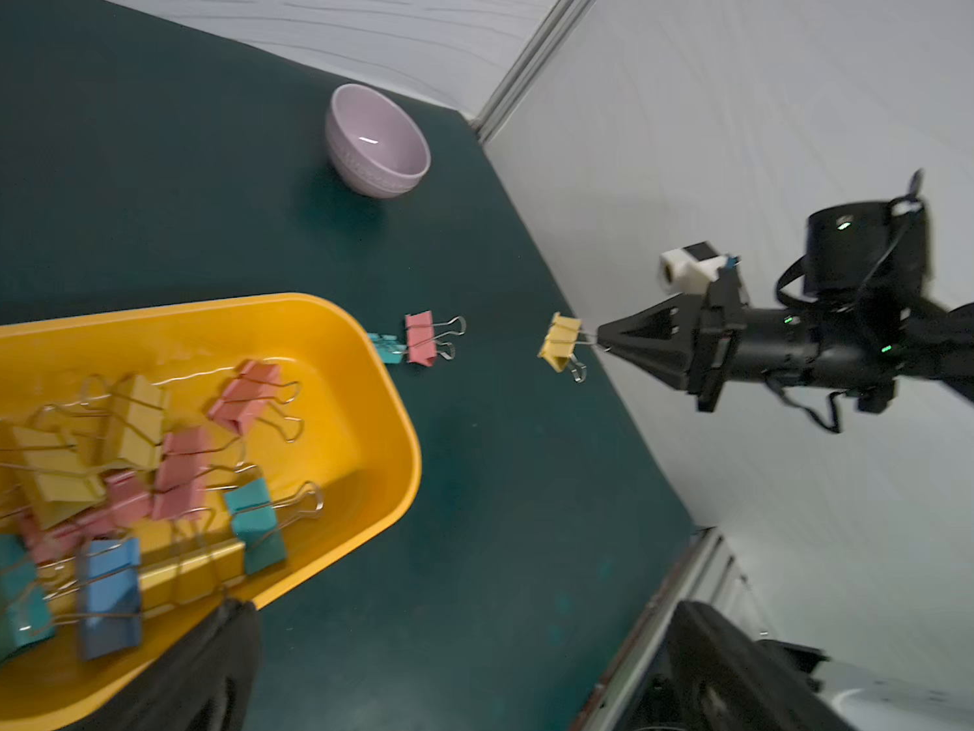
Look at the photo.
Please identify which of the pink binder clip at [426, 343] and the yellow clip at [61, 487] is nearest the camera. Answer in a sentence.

In the comparison between the pink binder clip at [426, 343] and the yellow clip at [61, 487], the closer to the camera is the yellow clip.

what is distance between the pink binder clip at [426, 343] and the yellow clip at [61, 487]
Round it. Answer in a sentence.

distance from the pink binder clip at [426, 343] to the yellow clip at [61, 487] is roughly 28 cm

